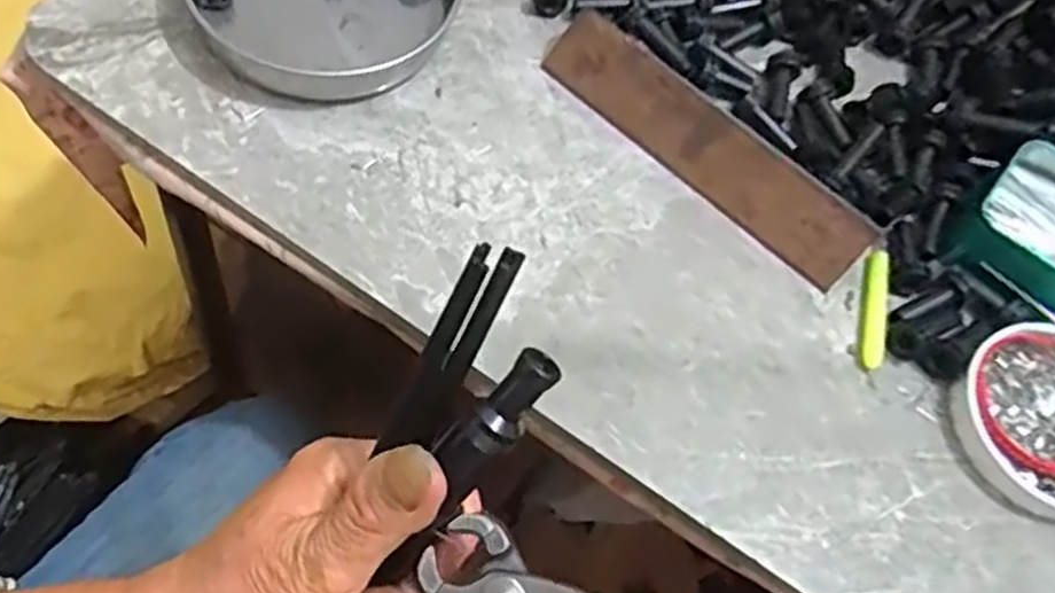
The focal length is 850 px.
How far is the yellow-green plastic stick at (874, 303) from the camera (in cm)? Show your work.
Edge pixels: (877, 248), (869, 372)
True size ≈ 5.9 cm
Apparent size = √((877 - 869)² + (372 - 248)²) = 124 px
Distance from the camera = focal length · true size / apparent size = 850 · 5.9 / 124 = 40.4 cm
